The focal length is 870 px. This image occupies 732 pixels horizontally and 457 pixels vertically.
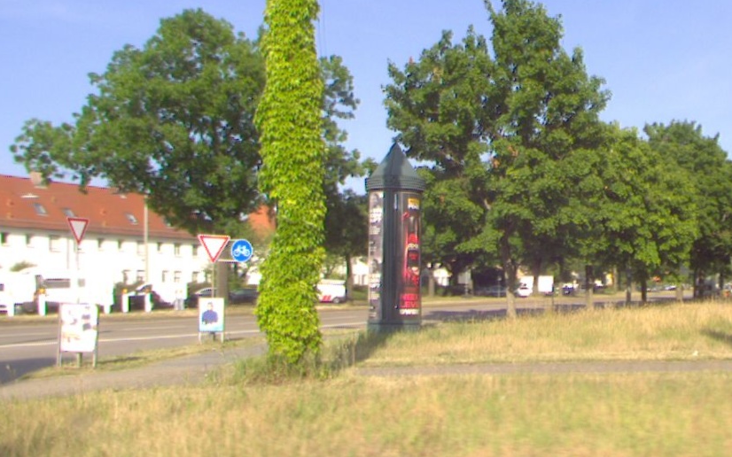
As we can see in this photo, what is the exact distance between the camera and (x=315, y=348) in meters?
13.1

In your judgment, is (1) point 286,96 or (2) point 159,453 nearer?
(2) point 159,453

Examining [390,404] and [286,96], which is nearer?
[390,404]

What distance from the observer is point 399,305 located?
2404 cm

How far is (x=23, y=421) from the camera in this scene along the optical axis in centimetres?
877

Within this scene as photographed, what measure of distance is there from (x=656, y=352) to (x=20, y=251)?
74.7 m

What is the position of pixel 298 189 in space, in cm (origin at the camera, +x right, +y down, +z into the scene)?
(-92, -54, 1292)

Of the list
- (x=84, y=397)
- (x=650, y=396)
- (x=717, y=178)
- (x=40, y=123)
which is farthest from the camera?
(x=717, y=178)

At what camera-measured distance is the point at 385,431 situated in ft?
24.6

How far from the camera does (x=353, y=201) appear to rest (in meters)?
56.0

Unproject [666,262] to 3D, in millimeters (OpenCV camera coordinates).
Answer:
(15946, 1652, 44415)

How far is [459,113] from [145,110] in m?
15.8

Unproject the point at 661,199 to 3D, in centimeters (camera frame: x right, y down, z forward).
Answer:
(1377, -135, 3924)

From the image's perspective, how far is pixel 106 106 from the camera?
128 ft

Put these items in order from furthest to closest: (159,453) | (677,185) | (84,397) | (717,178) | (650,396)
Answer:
(717,178), (677,185), (84,397), (650,396), (159,453)

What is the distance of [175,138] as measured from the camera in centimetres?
3926

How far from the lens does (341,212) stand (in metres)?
52.7

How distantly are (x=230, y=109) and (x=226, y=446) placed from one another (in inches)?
1346

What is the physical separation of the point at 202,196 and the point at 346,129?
757cm

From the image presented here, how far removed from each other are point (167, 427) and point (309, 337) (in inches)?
175

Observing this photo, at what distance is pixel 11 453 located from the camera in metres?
7.04

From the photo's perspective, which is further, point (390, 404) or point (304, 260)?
point (304, 260)

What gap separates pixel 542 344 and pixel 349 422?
10053 millimetres
